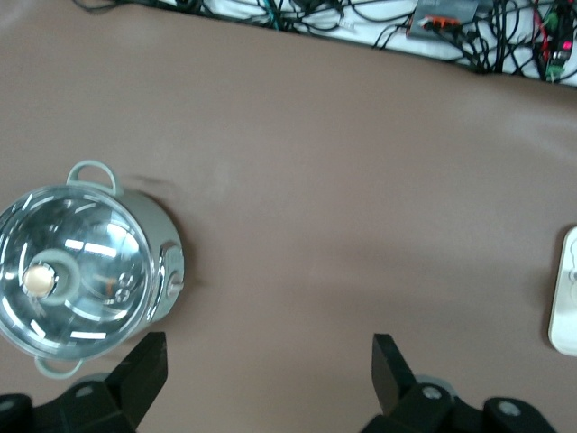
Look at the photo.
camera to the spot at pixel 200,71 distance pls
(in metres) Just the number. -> 0.599
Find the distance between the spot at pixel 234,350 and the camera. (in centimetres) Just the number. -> 60.5
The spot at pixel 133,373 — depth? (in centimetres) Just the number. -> 11.9
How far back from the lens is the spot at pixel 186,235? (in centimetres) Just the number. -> 60.4
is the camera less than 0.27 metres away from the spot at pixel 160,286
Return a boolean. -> false
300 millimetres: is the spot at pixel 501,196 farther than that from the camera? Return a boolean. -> true
